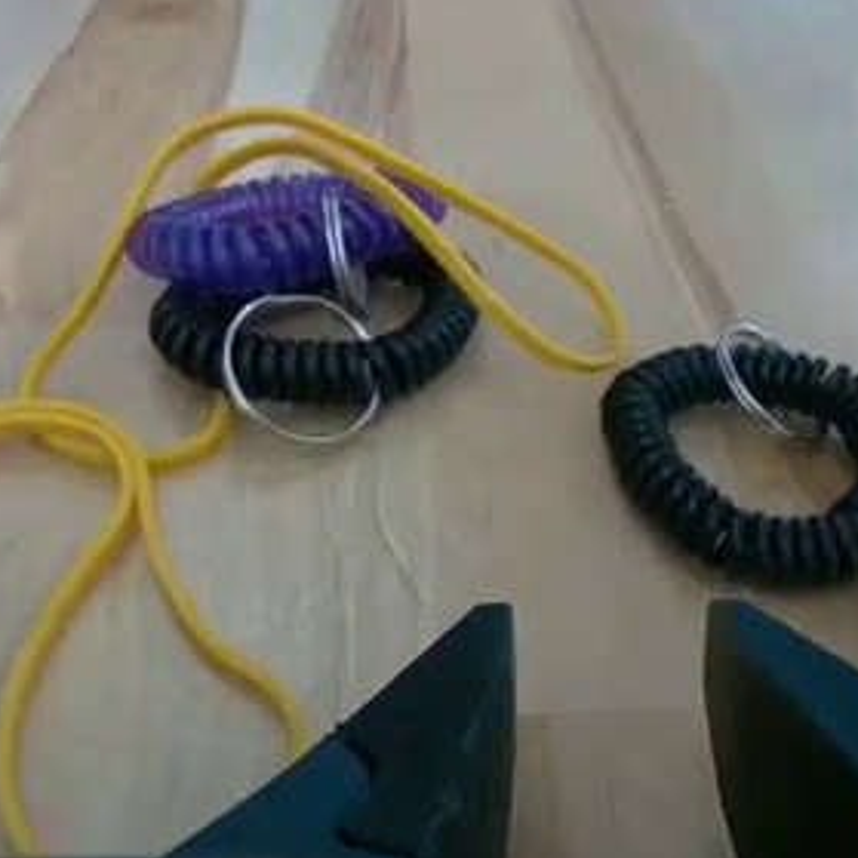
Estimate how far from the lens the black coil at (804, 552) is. About 5.5 inches.
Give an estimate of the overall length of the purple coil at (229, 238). around 1.6 inches
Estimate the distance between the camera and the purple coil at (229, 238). Around 6.1 inches.
